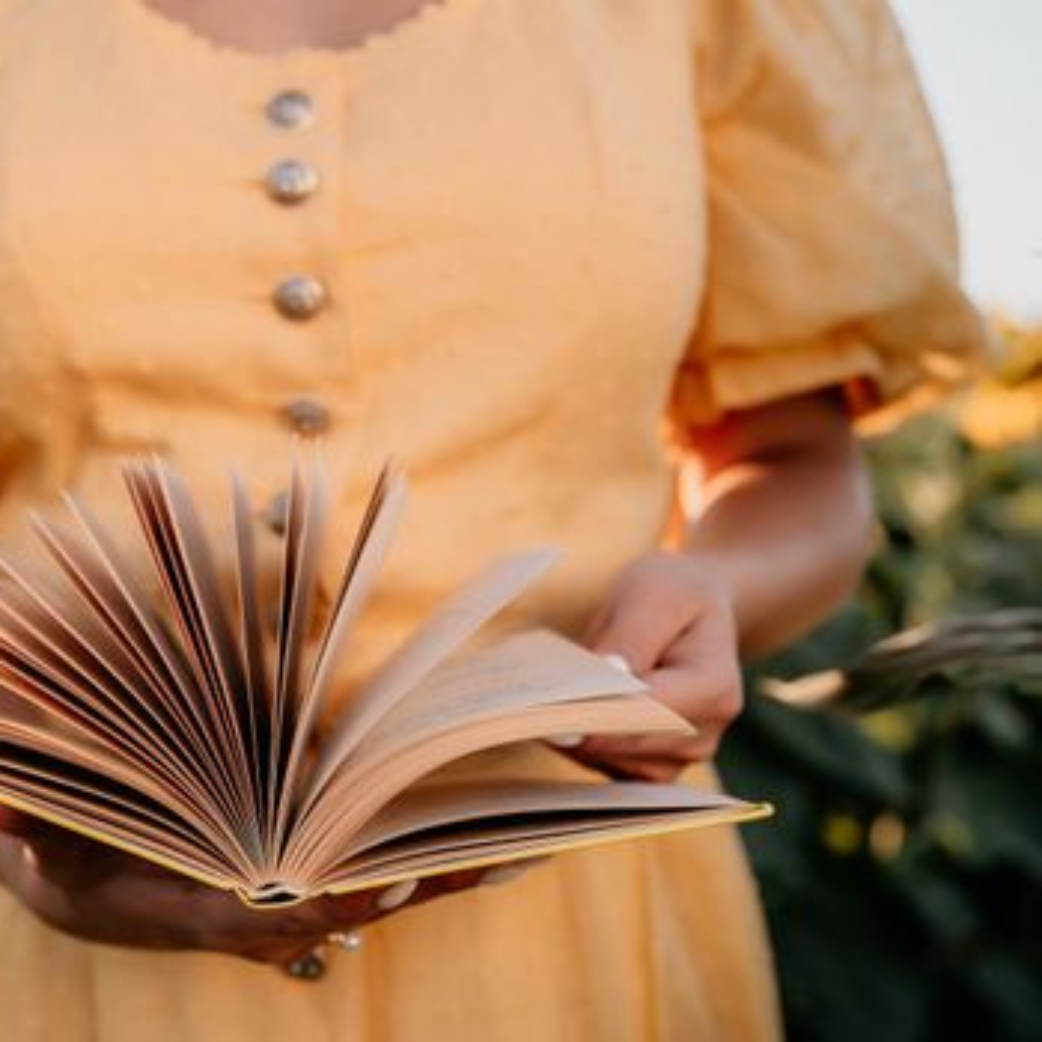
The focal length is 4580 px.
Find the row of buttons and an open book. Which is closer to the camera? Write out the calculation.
Row of buttons: at (293, 287), depth ≈ 146.6 cm
Open book: at (254, 692), depth ≈ 128.4 cm
Comparison: 128.4 < 146.6
Closer: open book
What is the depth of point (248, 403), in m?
1.480
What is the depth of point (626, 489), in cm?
151.2
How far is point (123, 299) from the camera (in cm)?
147.9
